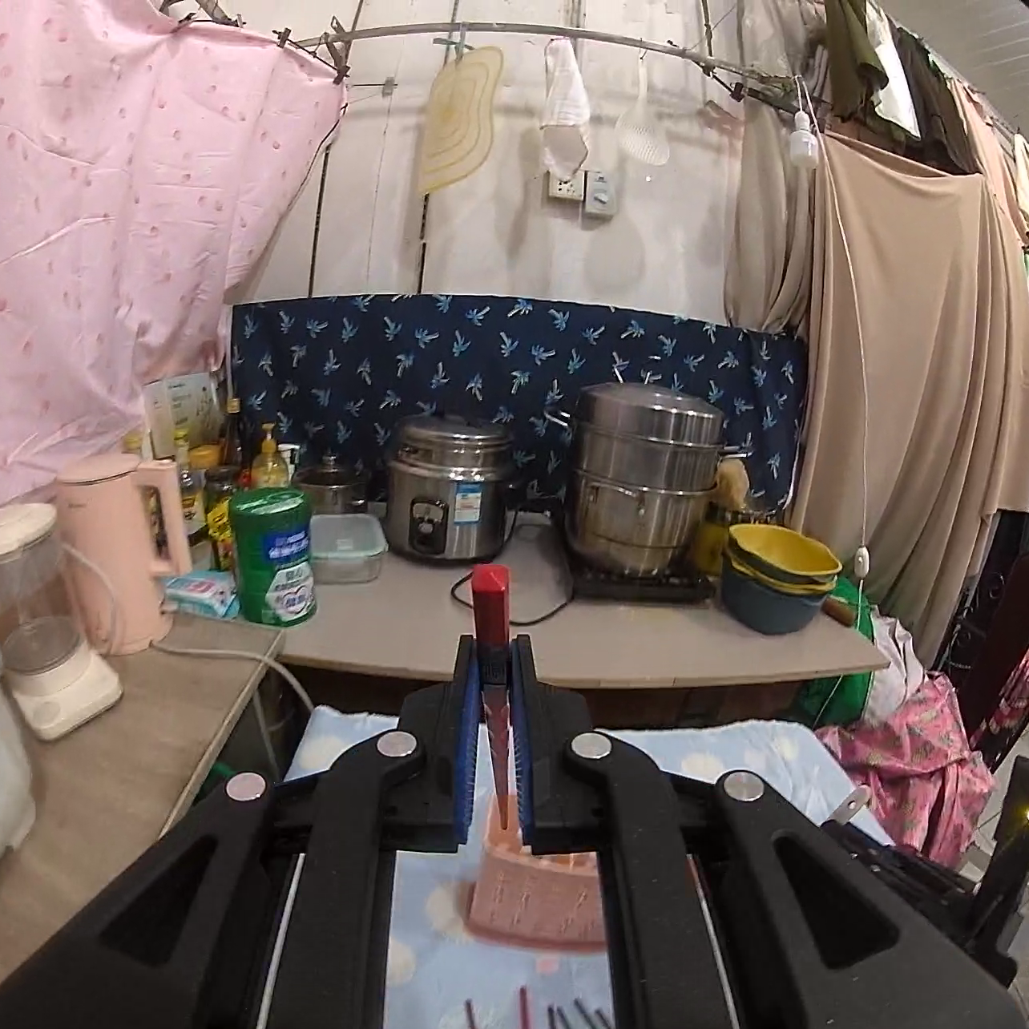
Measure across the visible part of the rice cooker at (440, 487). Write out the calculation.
Real size ≈ 22.7 cm
Opposite edges: (388, 484), (509, 492)
Size in pixels = √((509 − 388)² + (492 − 484)²) = 121 px
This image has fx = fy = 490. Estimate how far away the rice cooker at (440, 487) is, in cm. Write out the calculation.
Distance from the camera = focal length × real size / size in pixels = 490 × 22.7 / 121 = 91.9 cm
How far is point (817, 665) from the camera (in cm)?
68.0
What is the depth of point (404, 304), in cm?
101.5
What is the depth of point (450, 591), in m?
0.831
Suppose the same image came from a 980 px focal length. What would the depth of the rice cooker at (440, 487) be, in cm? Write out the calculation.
Distance from the camera = focal length × real size / size in pixels = 980 × 22.7 / 121 = 183.9 cm
